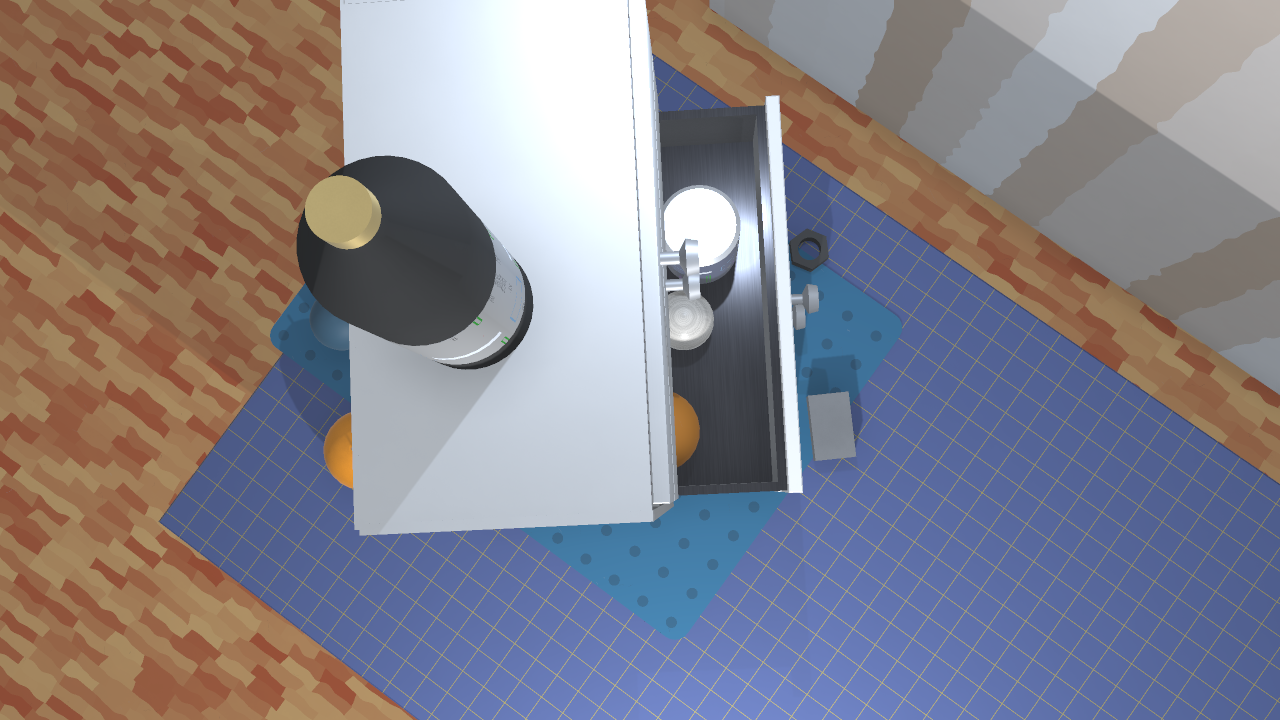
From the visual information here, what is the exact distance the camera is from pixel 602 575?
1373 millimetres

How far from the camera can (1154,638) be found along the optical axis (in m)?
1.338

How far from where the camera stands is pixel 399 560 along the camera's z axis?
4.550ft

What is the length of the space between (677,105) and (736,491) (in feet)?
1.588

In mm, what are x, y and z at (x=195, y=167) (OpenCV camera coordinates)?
(-771, -334, 2241)

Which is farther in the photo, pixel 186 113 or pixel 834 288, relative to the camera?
pixel 186 113

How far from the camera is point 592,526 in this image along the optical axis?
1.378m

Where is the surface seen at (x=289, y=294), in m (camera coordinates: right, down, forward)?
(-0.600, -0.112, 2.211)

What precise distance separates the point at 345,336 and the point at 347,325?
0.013m

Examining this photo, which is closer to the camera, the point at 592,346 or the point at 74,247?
the point at 592,346

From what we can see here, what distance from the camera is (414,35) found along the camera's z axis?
0.895 m

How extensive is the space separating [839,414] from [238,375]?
123.5 centimetres

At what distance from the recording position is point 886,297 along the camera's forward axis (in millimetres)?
1386

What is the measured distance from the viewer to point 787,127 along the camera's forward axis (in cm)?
219.3

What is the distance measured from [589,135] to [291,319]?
2.121ft

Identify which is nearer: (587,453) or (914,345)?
(587,453)

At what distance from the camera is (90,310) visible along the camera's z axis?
2.227 m
